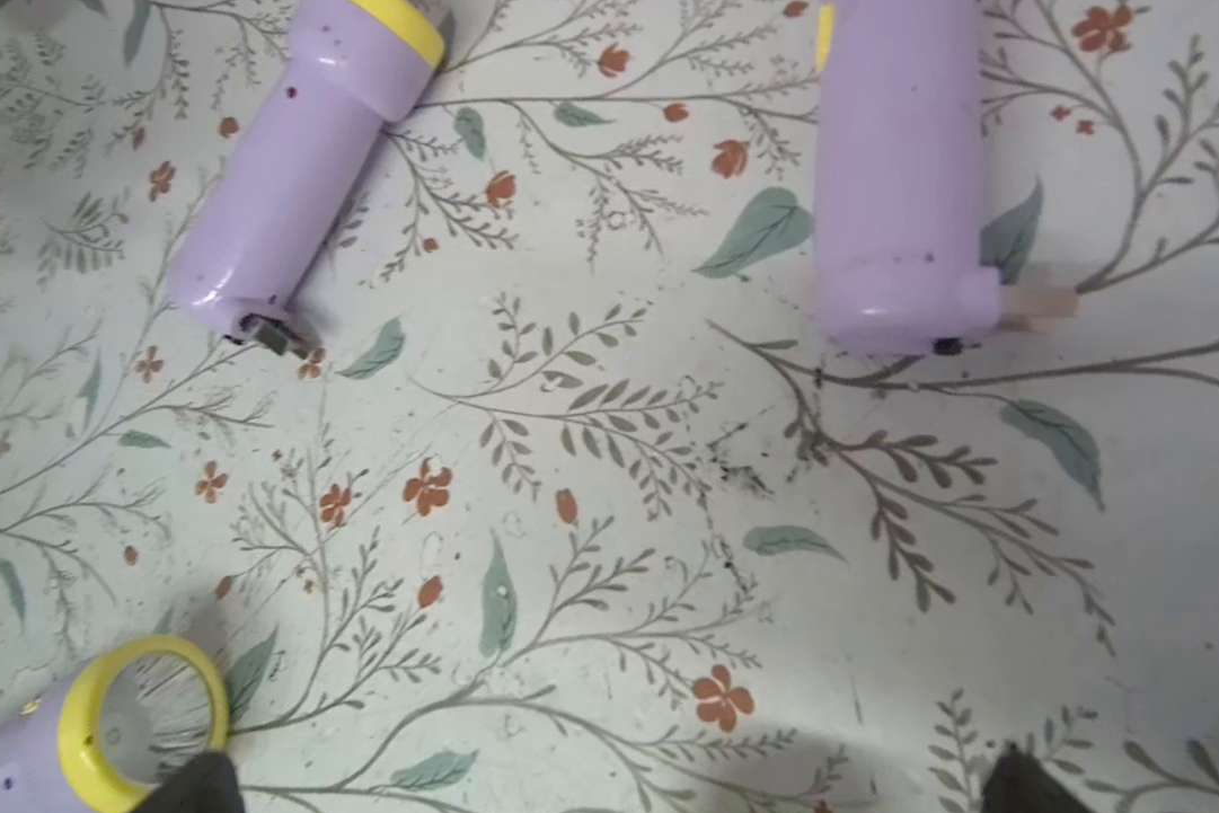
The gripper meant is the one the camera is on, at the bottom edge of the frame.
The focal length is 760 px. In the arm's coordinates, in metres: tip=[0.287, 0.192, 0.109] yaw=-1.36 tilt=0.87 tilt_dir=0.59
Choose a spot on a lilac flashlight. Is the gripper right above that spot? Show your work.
Lilac flashlight: pixel (363, 60)
Going straight down, the gripper lands at: (781, 735)
Error right in the picture ≈ -0.115 m
Error up in the picture ≈ 0.185 m
Picture right, in the arm's axes = (cos(yaw), sin(yaw)) = (cos(-1.36), sin(-1.36)) = (0.209, -0.978)
Picture up, in the arm's axes = (-sin(yaw), cos(yaw)) = (0.978, 0.209)
Move = error right · picture right + error up · picture up = -0.115 · (0.209, -0.978) + 0.185 · (0.978, 0.209) = (0.157, 0.151) m
New position = tip + move = (0.287, 0.192) + (0.157, 0.151) = (0.444, 0.343) m
Length of the move = √(0.157² + 0.151²) = 0.218 m
Lined up (within 0.02 m)? 0.218 ≥ 0.02, so no
